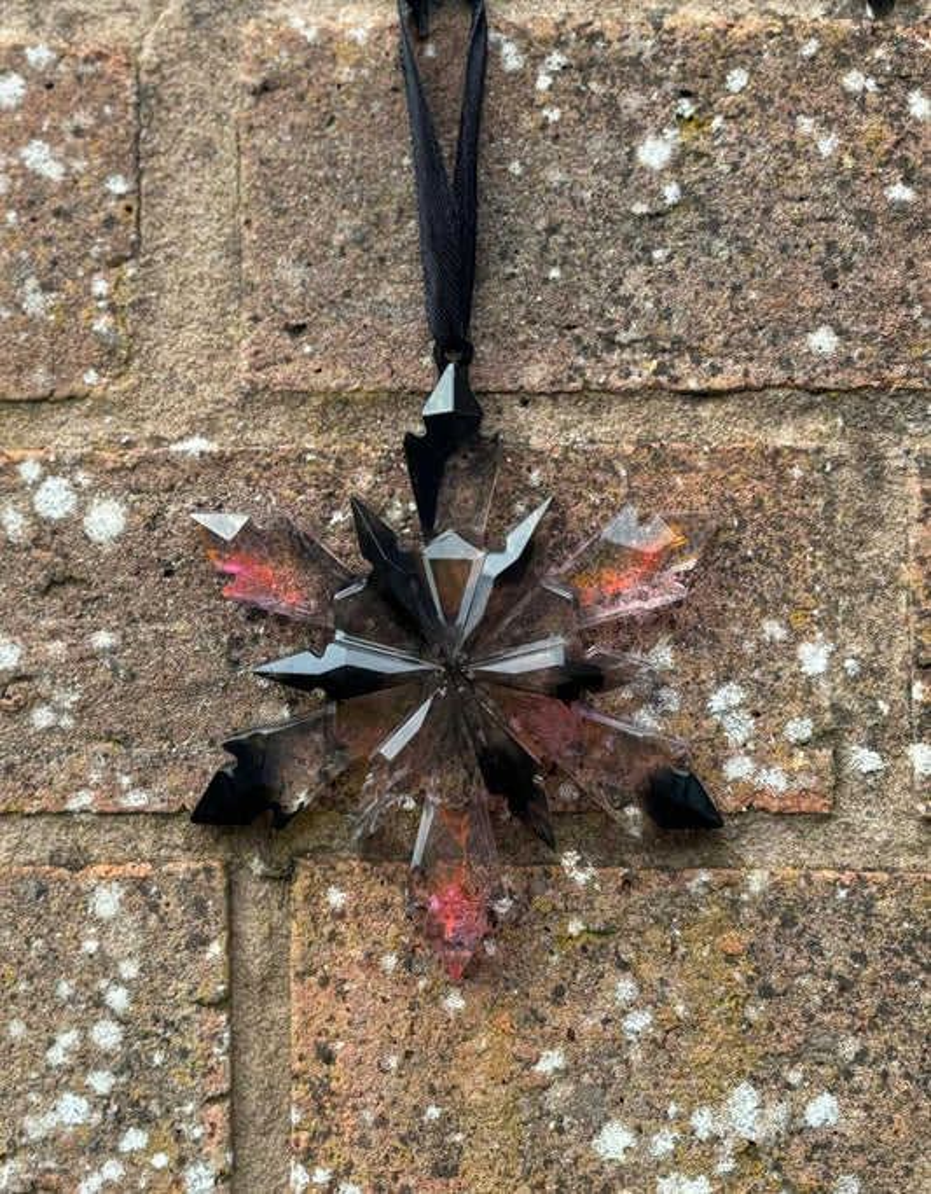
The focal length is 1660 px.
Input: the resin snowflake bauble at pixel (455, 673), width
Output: 8.8 cm, roughly.
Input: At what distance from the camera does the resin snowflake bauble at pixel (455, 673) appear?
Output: The camera is 28.8 cm from the resin snowflake bauble at pixel (455, 673).
